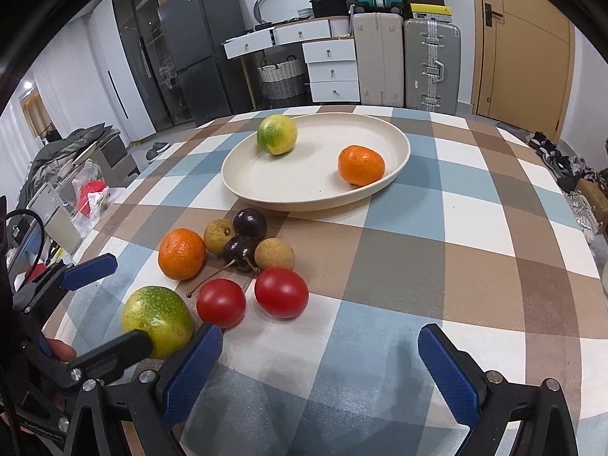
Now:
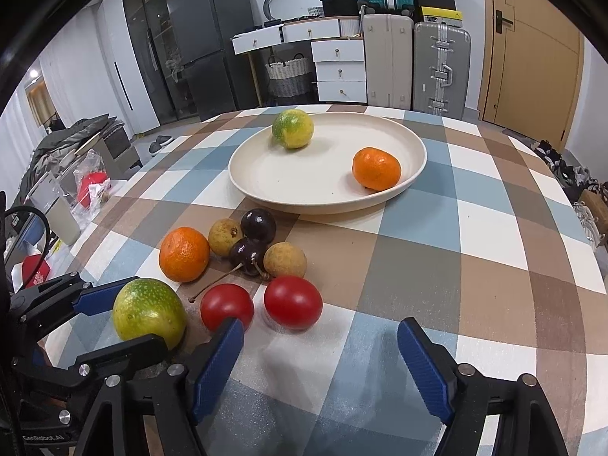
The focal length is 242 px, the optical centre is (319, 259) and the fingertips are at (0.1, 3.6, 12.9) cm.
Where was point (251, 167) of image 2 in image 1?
[242, 170]
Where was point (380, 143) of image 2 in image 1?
[365, 141]
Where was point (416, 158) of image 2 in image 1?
[400, 153]
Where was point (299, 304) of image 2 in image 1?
[287, 294]
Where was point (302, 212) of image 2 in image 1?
[291, 209]
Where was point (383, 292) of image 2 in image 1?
[369, 281]
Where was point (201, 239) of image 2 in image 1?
[197, 239]
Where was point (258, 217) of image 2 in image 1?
[249, 216]
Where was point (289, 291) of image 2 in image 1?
[277, 282]
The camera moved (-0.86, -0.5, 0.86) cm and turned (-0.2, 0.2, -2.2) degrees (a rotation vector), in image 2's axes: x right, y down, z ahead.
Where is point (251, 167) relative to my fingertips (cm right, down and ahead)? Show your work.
Same point in image 1: (242, 170)
Lens distortion: small
Without the rotation = (242, 170) rotated by (0.2, -0.2, 2.2) degrees = (244, 166)
Shift in x = 244 - 251 = -7 px, too small to triangulate
Depth by eye ≈ 22.3 cm
Right of the camera ≈ -6.9 cm
Down from the camera ≈ -9.2 cm
Offset = (right, down, depth) - fingertips = (-6.9, -9.2, 22.3) - (0.1, 3.6, 12.9) = (-7.0, -12.8, 9.4) cm
Is that point where the fingertips would close? no
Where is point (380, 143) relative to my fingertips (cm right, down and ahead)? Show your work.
Same point in image 1: (365, 141)
Lens distortion: significant, but it mostly cancels in the depth
Without the rotation = (365, 141) rotated by (0.2, -0.2, 2.2) degrees = (369, 142)
Shift in x = 369 - 380 = -11 px
Pixels from centre = 369 - 319 = 50 px
Depth = (focal length × move right - pixels from centre × move ahead) / shift = (242 × (-0.86) - 50 × 0.86) / (-11) = (-208.12 - 43) / (-11) = -251.12 / (-11) = 22.8 cm
Right of the camera ≈ 6.4 cm
Down from the camera ≈ -12.2 cm
Offset = (right, down, depth) - fingertips = (6.4, -12.2, 22.8) - (0.1, 3.6, 12.9) = (6.3, -15.8, 9.9) cm
Is that point where the fingertips would close? no
